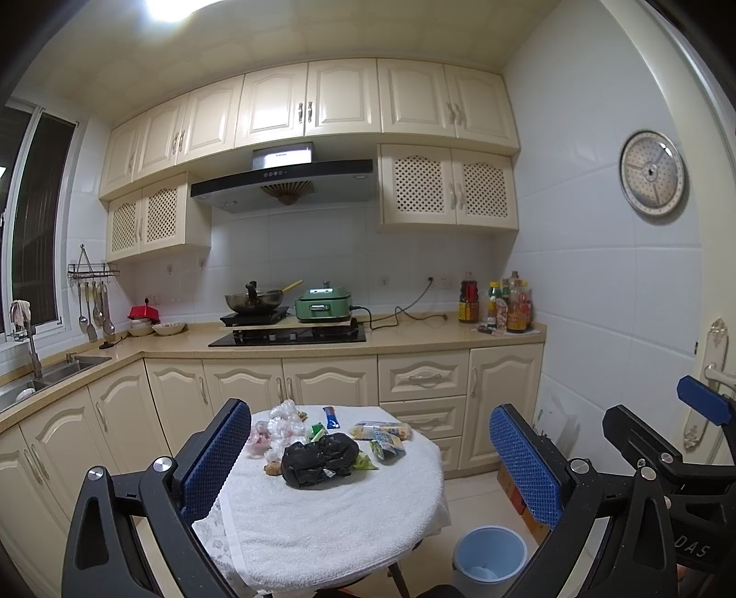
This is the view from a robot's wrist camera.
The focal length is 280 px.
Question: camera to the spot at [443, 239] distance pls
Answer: 163.4 cm.

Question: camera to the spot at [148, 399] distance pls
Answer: 113.2 cm.

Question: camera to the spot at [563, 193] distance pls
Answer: 93.0 cm.

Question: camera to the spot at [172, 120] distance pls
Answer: 102.1 cm.

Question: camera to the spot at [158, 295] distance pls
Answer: 161.2 cm.

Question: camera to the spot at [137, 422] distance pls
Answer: 101.0 cm.

